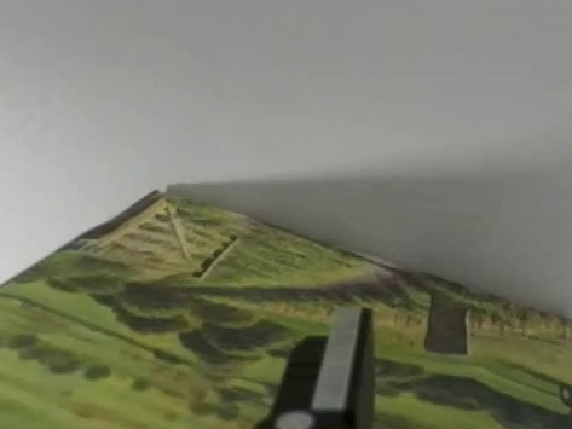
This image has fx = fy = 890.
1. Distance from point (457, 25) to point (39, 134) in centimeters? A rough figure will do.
The distance is about 12 cm.
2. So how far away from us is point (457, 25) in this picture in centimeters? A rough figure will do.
About 23 cm from the camera.
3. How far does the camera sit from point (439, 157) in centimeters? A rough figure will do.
Looks like 24 cm.
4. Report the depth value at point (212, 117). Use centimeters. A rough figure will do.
The camera is 26 cm from point (212, 117).
